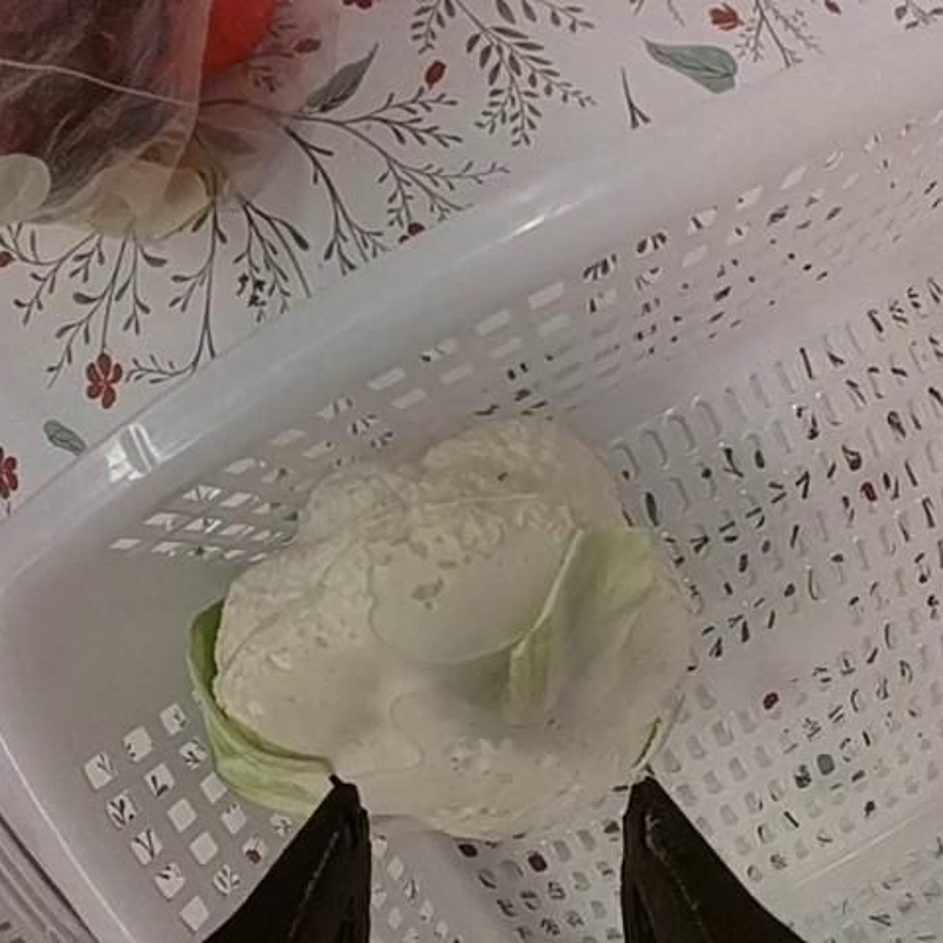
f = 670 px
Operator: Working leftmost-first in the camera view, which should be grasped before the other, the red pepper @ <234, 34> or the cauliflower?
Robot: the red pepper
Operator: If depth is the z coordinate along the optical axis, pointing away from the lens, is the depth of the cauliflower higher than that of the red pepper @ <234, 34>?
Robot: no
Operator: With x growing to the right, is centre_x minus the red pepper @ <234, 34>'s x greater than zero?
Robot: yes
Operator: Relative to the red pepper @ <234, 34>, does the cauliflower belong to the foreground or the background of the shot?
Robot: the foreground
